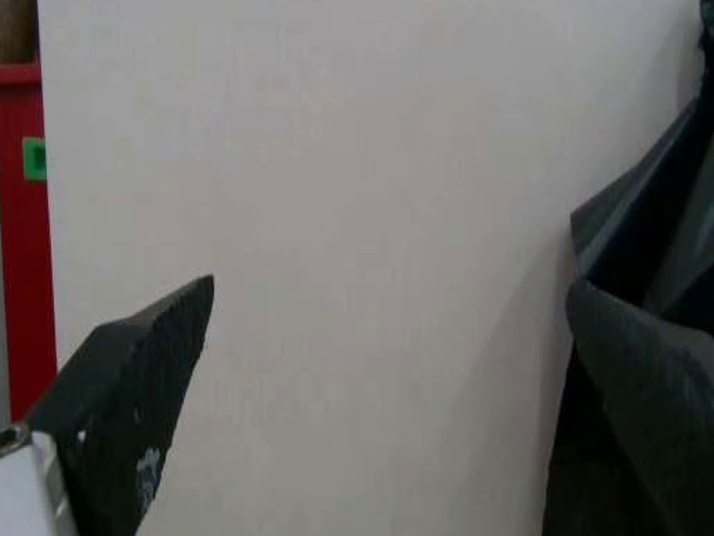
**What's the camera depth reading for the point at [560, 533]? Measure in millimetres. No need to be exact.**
395 mm

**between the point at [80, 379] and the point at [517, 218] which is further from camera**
The point at [517, 218]

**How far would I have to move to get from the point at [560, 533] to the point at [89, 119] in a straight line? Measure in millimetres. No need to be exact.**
512 mm

